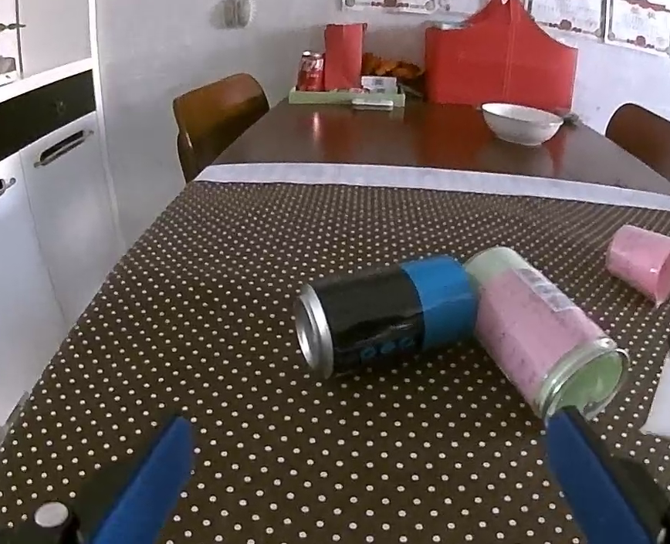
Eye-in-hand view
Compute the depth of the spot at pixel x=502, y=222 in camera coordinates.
54.4 centimetres

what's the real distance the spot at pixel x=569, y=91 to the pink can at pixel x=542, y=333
114.9 centimetres

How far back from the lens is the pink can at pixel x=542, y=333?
26.8 centimetres

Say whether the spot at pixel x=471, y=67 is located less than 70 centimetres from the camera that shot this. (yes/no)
no

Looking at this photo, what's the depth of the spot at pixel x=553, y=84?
112.7 centimetres

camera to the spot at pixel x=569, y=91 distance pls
113.7 centimetres

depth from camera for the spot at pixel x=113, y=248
163.7 centimetres

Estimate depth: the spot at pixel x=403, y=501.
23.5 centimetres

